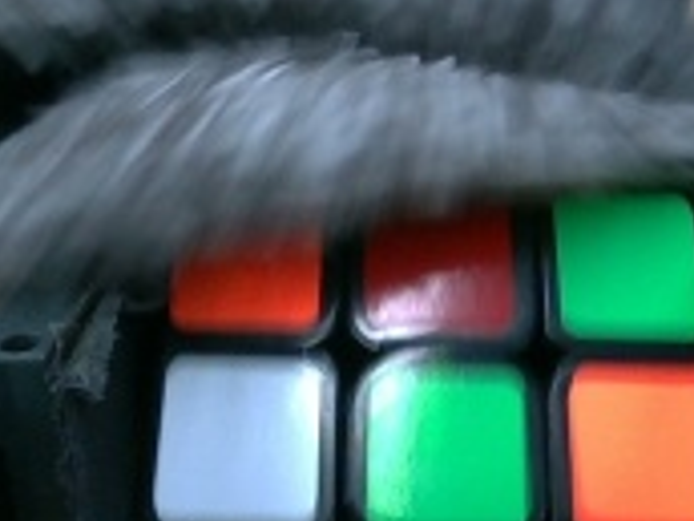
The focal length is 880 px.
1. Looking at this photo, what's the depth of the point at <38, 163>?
0.083 metres
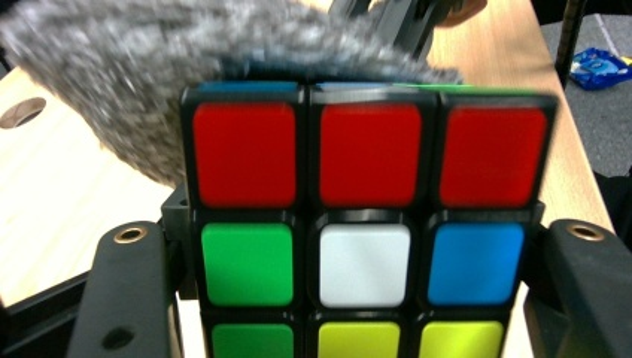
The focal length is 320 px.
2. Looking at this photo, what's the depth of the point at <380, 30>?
0.104 metres
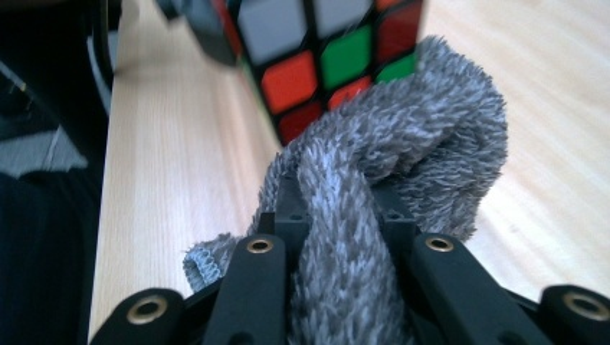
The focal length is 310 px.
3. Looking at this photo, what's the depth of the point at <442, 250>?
0.068 metres
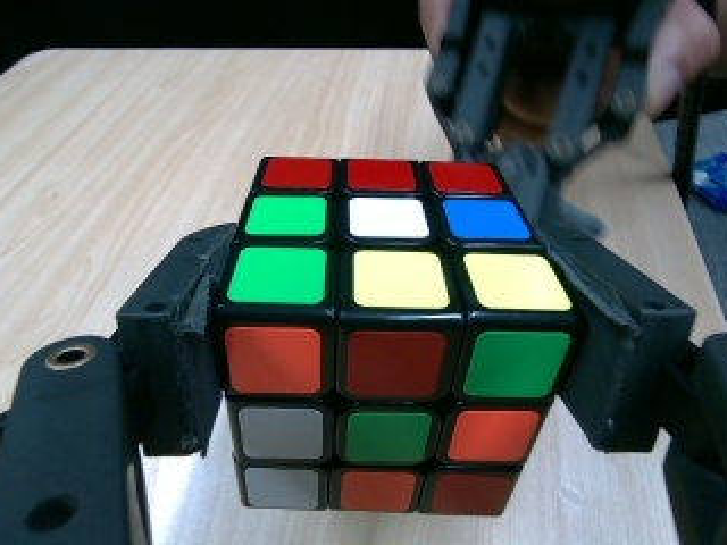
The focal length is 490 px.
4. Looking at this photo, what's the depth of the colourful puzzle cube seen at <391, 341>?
0.079 metres
